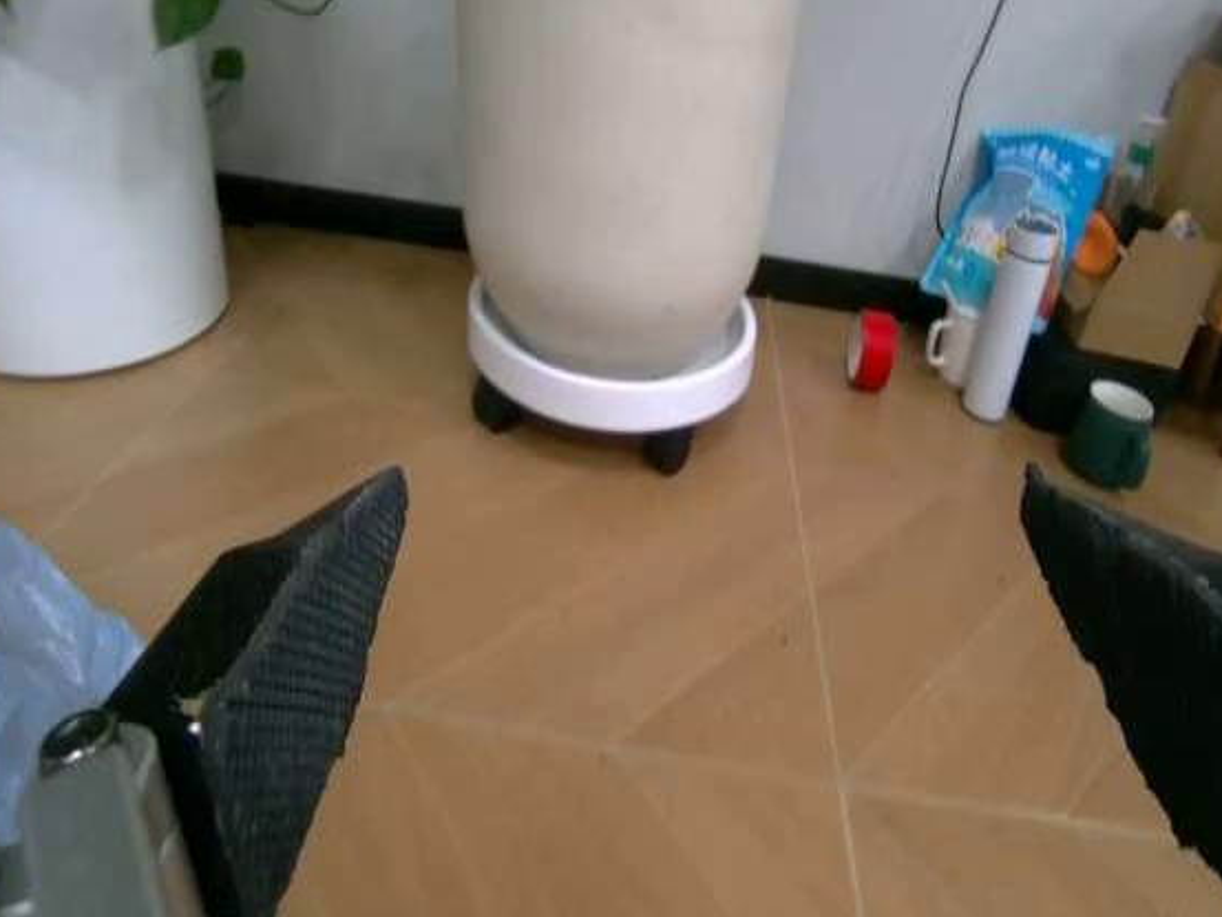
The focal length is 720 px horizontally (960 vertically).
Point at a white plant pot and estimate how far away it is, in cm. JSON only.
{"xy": [622, 144], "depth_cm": 72.2}
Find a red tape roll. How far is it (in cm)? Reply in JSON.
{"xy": [873, 350], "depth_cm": 107.4}
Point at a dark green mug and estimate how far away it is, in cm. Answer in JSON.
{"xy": [1110, 431], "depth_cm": 96.7}
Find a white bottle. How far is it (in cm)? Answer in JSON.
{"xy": [1006, 317], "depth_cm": 103.4}
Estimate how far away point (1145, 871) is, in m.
0.608
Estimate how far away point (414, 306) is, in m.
1.169
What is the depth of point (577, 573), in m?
0.786
